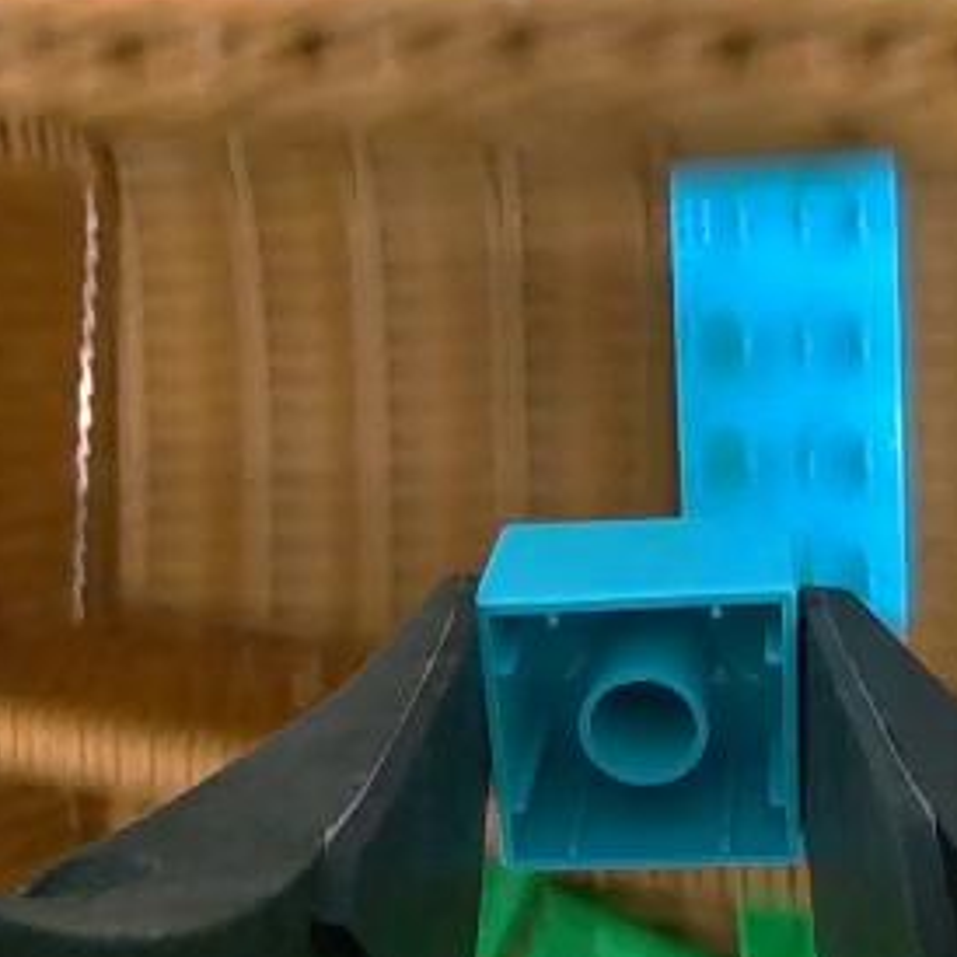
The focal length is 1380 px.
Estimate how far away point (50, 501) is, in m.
0.229
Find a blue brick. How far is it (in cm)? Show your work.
Pixel: (633, 637)
Edges: (633, 523), (643, 865)
Size in the image = sqrt((643 - 633)**2 + (865 - 523)**2) = 342 px
Actual size ~ 3.5 cm
Depth = focal length * actual size / size in the image = 1380 * 3.5 / 342 = 14.1 cm
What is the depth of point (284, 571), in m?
0.235
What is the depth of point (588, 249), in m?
0.217
